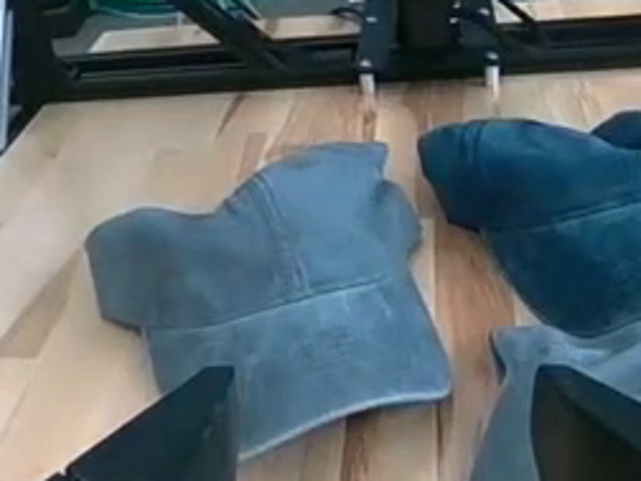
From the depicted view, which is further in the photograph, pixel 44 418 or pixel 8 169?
pixel 8 169

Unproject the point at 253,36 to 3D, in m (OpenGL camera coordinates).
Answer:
(-0.060, 0.180, -0.735)

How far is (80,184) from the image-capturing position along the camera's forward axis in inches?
25.15

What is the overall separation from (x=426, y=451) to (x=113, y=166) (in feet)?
1.252

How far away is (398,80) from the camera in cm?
73.0

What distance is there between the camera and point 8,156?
696 mm

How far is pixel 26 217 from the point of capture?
1.988 feet

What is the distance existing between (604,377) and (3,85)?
58.0cm

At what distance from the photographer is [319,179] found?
446 millimetres

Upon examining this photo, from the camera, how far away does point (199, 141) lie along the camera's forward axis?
2.229ft

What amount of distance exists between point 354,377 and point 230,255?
0.093m

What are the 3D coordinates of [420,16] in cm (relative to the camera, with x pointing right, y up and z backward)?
(8.5, 18.9, -70.1)

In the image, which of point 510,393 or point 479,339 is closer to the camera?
point 510,393

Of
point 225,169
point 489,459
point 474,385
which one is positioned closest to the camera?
point 489,459

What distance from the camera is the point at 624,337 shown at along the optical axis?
1.241 ft

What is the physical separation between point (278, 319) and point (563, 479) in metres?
0.309

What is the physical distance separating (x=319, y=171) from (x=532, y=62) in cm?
34.1

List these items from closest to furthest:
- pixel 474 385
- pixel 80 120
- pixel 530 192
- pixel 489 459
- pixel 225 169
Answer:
pixel 489 459 < pixel 474 385 < pixel 530 192 < pixel 225 169 < pixel 80 120

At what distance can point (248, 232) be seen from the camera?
420 mm

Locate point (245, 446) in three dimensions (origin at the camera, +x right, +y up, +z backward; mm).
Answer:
(-33, -91, -361)

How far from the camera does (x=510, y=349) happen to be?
0.401 meters

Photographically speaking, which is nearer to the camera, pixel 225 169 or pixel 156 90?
pixel 225 169

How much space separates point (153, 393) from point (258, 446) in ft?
0.320
